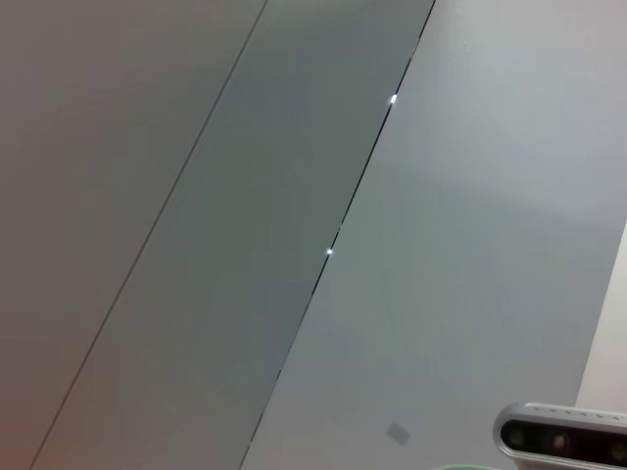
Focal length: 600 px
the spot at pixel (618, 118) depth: 0.915 m
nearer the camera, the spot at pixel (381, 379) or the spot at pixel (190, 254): the spot at pixel (190, 254)
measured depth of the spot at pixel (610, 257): 0.848 m
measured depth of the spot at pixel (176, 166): 0.594 m
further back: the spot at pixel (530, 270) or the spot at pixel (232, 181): the spot at pixel (530, 270)
